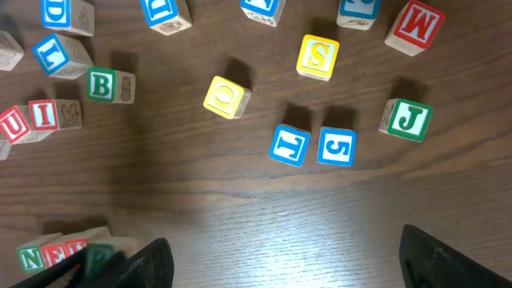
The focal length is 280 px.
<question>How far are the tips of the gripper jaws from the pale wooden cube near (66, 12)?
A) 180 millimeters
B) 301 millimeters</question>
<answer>B)</answer>
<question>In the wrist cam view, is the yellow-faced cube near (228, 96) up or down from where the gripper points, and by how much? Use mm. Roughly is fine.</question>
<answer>Up: 12 millimeters</answer>
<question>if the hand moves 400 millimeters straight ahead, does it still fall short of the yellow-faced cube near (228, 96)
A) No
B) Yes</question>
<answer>A)</answer>
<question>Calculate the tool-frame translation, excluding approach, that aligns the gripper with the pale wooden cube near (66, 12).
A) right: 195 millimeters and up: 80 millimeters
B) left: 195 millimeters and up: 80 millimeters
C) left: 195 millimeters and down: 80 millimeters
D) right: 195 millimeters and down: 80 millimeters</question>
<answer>B)</answer>
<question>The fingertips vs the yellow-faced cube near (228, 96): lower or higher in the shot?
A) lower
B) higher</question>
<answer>A)</answer>
